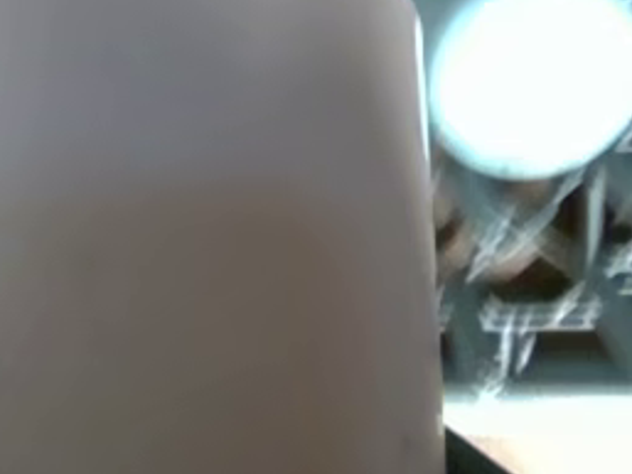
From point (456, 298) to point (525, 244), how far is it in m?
0.036

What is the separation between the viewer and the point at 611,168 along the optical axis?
0.340 metres

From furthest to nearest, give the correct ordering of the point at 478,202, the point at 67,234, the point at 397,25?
1. the point at 478,202
2. the point at 397,25
3. the point at 67,234

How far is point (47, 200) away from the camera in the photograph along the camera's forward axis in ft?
0.206

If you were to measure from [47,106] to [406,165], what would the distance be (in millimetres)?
38

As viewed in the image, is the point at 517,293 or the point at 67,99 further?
the point at 517,293

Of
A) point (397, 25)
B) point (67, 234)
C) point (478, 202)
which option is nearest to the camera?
point (67, 234)

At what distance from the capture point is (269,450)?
6.7 centimetres

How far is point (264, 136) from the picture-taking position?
0.229 ft

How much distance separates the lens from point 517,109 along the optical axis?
0.234 metres

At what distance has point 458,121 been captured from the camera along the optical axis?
0.781 ft

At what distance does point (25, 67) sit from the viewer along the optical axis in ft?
0.210

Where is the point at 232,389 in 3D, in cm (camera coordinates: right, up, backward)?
(-0.7, -1.2, -6.6)

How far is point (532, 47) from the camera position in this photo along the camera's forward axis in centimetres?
22.6

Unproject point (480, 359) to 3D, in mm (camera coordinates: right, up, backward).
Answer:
(67, -51, -371)

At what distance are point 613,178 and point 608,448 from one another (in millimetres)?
138

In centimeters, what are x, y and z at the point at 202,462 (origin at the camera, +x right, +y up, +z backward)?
(-0.9, -1.8, -6.4)

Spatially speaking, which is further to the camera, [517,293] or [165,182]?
[517,293]

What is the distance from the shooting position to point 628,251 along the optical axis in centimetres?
35.2

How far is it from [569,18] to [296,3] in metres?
0.167

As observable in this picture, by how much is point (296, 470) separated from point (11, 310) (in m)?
0.027

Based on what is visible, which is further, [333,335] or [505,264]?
[505,264]

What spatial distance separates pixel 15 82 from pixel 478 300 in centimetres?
31.5
